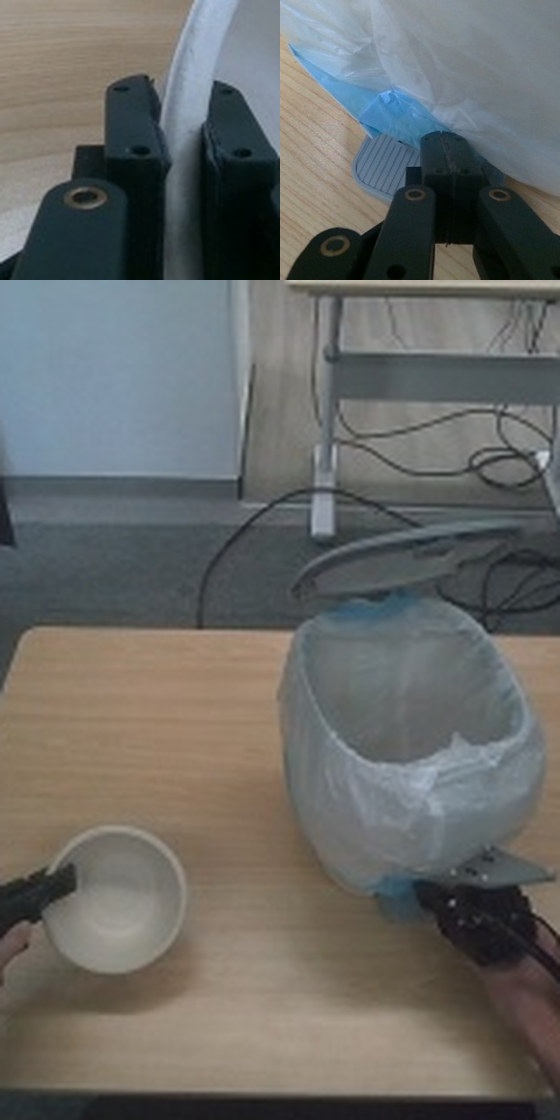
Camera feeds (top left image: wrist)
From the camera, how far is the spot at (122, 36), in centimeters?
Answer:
26.2 centimeters
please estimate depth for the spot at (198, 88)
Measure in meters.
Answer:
0.097 meters
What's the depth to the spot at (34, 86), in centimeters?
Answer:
22.0 centimeters
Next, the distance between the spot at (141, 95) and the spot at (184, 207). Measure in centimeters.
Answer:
2.9 centimeters
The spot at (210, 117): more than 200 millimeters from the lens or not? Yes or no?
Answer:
no
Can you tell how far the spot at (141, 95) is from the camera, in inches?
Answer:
4.4 inches
